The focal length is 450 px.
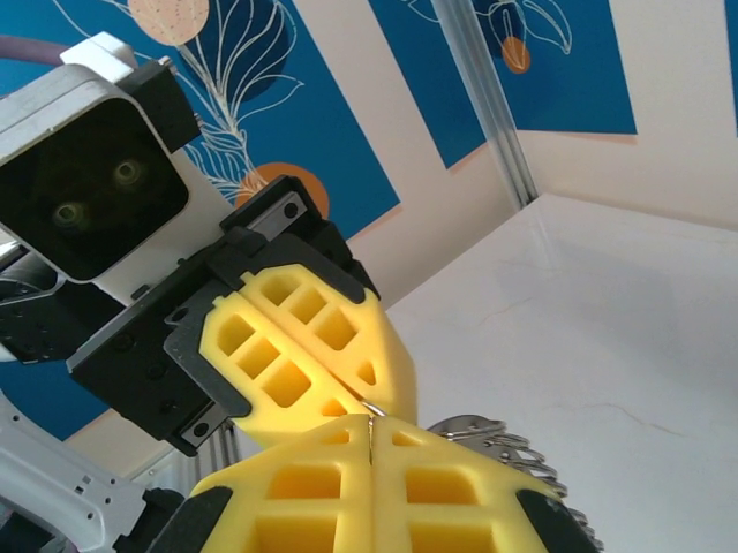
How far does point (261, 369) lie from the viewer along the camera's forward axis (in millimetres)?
126

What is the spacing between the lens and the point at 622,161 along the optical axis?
659 mm

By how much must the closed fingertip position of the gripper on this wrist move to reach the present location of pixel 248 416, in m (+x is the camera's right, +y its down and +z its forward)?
(-0.031, 0.001, 0.019)

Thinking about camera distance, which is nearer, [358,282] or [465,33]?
[358,282]

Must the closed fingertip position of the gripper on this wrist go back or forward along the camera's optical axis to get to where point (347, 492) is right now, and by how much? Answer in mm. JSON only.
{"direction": "back", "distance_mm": 31}

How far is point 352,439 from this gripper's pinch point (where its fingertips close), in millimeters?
16

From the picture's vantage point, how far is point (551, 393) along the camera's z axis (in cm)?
51.1

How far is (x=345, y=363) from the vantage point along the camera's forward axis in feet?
0.385

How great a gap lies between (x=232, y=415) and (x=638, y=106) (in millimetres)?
656

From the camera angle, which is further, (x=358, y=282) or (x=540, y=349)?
(x=540, y=349)

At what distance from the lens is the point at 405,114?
2.548 feet

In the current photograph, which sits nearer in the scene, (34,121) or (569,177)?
(34,121)

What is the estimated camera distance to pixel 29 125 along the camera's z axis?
0.105 meters

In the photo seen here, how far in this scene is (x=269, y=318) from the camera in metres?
0.130

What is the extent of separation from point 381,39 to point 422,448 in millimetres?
767

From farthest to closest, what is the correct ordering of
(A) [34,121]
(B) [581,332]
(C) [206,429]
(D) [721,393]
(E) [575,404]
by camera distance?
(B) [581,332] > (E) [575,404] > (D) [721,393] > (C) [206,429] > (A) [34,121]

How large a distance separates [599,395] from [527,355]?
0.344ft

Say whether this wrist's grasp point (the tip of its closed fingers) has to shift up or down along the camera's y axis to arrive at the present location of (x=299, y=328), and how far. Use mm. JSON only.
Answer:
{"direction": "up", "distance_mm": 19}

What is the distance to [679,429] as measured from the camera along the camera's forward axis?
414 millimetres

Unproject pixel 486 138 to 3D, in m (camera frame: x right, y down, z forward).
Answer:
(0.224, -0.259, 0.849)

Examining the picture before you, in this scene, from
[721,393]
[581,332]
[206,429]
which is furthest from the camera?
[581,332]

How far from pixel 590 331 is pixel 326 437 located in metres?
0.550

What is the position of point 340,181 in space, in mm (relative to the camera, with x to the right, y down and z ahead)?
(-44, -161, 769)

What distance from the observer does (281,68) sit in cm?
68.3

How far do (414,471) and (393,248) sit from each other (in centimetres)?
78.3

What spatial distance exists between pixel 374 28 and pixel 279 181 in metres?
0.650

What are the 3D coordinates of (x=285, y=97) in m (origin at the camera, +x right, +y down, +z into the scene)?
(-0.126, -0.277, 0.698)
